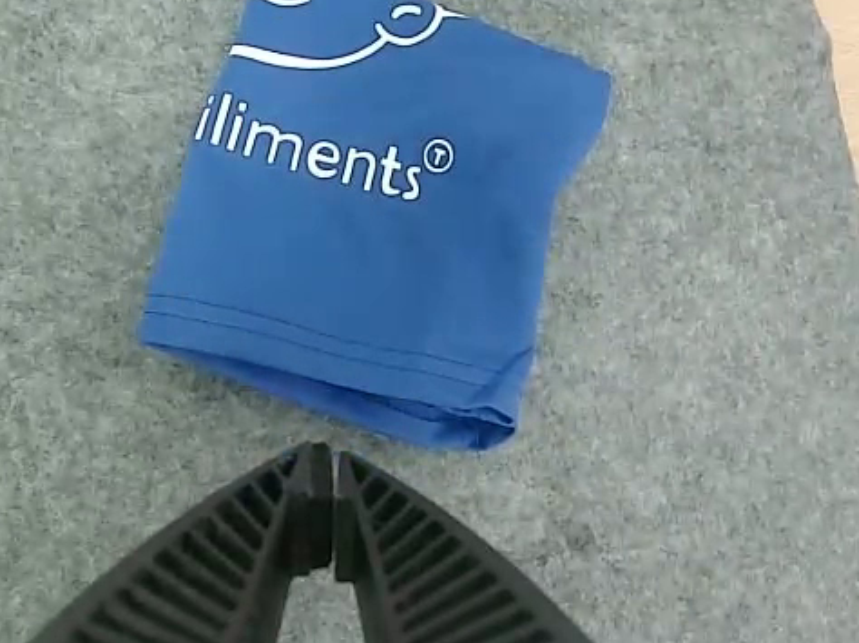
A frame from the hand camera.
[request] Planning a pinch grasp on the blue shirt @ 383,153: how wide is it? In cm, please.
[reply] ~13.2 cm
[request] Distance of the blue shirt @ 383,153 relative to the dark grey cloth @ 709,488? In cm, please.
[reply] ~19.3 cm
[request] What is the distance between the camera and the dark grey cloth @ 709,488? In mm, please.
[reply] ~341 mm
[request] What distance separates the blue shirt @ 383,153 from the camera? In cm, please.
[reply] ~28.9 cm
